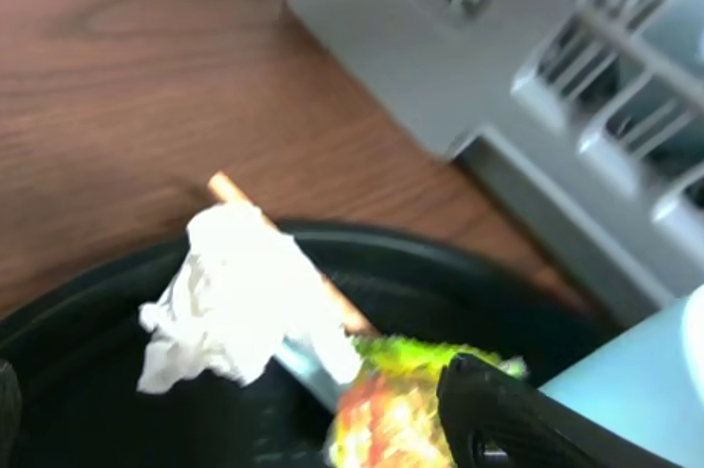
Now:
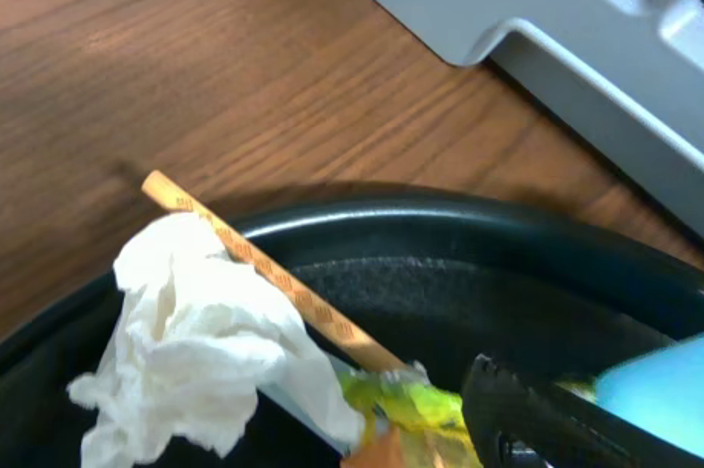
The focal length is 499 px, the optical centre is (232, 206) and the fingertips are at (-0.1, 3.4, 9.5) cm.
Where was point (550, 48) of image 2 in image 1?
[505, 150]
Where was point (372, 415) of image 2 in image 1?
[366, 363]
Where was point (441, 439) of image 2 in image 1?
[416, 380]
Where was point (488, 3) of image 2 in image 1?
[464, 113]
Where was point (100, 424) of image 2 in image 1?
[157, 341]
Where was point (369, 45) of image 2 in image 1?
[372, 133]
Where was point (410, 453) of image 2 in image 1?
[393, 387]
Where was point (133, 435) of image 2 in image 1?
[182, 353]
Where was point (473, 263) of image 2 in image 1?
[438, 295]
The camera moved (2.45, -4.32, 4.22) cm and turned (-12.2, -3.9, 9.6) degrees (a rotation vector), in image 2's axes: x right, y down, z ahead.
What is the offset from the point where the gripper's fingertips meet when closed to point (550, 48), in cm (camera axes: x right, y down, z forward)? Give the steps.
Match in image 1: (505, 150)
Lens distortion: small
With the camera's turn undone = (505, 150) rotated by (12.2, 3.9, -9.6) degrees = (545, -20)
Shift in y = -20 - 48 = -68 px
Pixels from centre = -20 - 206 = -226 px
Depth = (focal length * move down - pixels from centre * move ahead) / shift = (499 * (-4.32) - (-226) * 4.22) / (-68) = (-2155.68 - (-953.72)) / (-68) = -1201.96 / (-68) = 17.7 cm
Right of the camera ≈ 11.4 cm
Down from the camera ≈ -5.7 cm
From the fingertips = (right, down, depth) - fingertips = (11.4, -5.7, 17.7) - (-0.1, 3.4, 9.5) = (11.5, -9.1, 8.2) cm
Between the fingers? no
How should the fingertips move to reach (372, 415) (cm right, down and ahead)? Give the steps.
Match in image 1: (366, 363)
Lens distortion: small
With the camera's turn undone = (366, 363) rotated by (12.2, 3.9, -9.6) degrees = (413, 228)
Shift in y = 228 - 415 = -187 px
Pixels from centre = 228 - 206 = 22 px
Depth = (focal length * move down - pixels from centre * move ahead) / shift = (499 * (-4.32) - 22 * 4.22) / (-187) = (-2155.68 - 92.84) / (-187) = -2248.52 / (-187) = 12.0 cm
Right of the camera = (x - centre x) * depth / focal length = (372 - 232) * 12.0 / 499 = 3.4 cm
Down from the camera = (y - centre y) * depth / focal length = (415 - 206) * 12.0 / 499 = 5.0 cm
From the fingertips = (right, down, depth) - fingertips = (3.4, 5.0, 12.0) - (-0.1, 3.4, 9.5) = (3.5, 1.6, 2.5) cm
Between the fingers? no
